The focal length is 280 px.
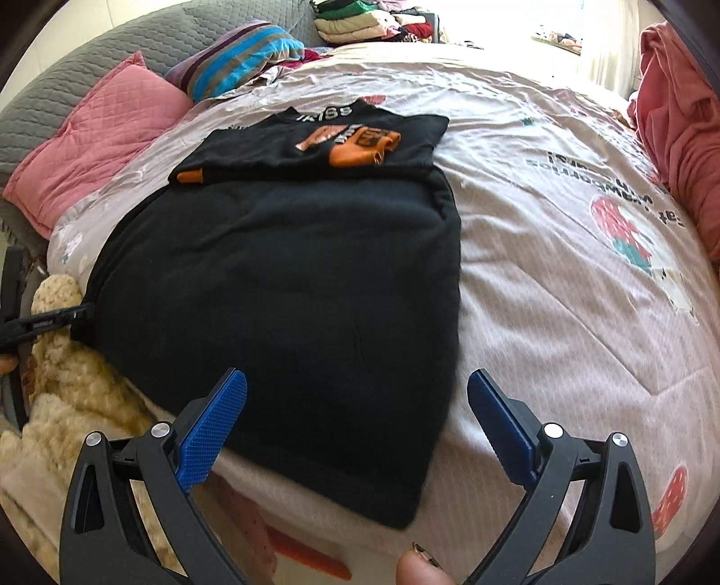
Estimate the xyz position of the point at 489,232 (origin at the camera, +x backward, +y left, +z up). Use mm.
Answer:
(-185, -98, 47)

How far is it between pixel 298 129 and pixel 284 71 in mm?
689

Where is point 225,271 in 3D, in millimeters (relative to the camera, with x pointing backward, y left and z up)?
(-193, 101, 19)

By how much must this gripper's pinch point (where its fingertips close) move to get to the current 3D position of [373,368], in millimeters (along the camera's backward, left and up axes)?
(-9, -7, -1)

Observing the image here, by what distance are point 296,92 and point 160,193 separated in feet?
1.442

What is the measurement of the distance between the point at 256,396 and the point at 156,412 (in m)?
0.125

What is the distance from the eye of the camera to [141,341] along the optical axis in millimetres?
180

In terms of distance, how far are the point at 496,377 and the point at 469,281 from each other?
0.209 ft

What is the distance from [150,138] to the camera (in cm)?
58.1

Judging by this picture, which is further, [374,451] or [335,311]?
[335,311]

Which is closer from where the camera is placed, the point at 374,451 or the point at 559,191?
the point at 374,451

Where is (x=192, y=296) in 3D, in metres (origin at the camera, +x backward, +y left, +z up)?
(-0.186, 0.127, -0.001)

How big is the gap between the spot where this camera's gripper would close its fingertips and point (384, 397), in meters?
0.018

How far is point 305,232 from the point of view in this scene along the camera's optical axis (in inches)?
7.96

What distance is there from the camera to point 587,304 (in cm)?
13.7

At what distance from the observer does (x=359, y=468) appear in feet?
0.381

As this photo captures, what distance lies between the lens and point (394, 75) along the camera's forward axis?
0.518 m

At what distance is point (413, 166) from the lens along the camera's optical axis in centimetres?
24.2

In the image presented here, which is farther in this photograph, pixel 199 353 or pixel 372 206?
pixel 372 206

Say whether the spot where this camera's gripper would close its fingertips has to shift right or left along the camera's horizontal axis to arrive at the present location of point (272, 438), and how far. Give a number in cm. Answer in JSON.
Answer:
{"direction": "left", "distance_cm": 4.8}

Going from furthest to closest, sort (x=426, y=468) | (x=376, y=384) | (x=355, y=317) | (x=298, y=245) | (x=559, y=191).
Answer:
(x=559, y=191) > (x=298, y=245) > (x=355, y=317) > (x=376, y=384) > (x=426, y=468)

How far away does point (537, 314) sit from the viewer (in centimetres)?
14.3

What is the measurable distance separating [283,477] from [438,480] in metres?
0.084

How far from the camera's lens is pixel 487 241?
182 mm

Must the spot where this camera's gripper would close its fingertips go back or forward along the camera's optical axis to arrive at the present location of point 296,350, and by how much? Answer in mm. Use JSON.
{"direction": "forward", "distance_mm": 20}

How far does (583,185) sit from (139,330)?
0.491 m

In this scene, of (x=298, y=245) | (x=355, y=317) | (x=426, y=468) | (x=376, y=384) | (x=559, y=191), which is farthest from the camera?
(x=559, y=191)
